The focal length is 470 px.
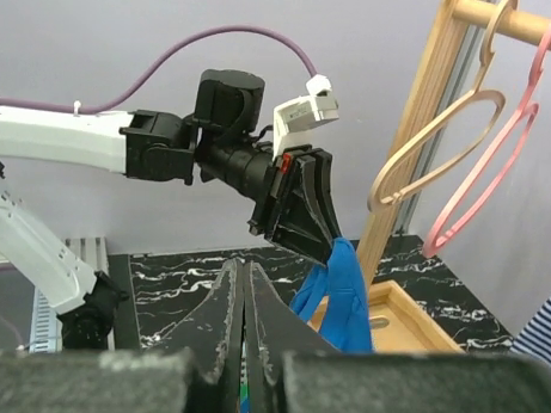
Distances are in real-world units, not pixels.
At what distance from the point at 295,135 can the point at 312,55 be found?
484 mm

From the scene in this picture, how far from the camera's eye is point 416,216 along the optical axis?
1.192m

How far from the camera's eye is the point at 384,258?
108.2 cm

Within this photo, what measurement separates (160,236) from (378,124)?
20.87 inches

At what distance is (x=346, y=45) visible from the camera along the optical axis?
2.972 feet

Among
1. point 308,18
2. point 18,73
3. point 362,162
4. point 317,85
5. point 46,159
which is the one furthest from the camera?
point 362,162

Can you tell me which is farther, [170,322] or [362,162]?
[362,162]

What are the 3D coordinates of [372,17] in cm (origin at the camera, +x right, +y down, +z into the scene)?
(18.1, -35.6, 89.1)

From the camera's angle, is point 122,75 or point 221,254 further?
point 221,254

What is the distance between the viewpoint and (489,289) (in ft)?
3.244

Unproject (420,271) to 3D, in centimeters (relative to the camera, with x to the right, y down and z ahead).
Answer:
(32.2, 14.6, 106.4)

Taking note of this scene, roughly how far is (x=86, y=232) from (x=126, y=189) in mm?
131

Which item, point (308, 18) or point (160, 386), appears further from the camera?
point (308, 18)

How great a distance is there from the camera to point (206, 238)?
1.014 metres

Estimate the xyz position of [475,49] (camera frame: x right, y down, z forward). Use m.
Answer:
(0.405, -0.320, 0.971)

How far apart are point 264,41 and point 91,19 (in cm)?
29.9

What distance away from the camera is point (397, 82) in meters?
0.991

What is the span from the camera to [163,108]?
861mm

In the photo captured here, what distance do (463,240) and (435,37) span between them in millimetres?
567

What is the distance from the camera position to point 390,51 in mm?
943

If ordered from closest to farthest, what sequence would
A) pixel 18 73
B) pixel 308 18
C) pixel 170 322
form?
pixel 170 322, pixel 18 73, pixel 308 18

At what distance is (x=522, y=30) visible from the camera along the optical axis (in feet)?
1.697
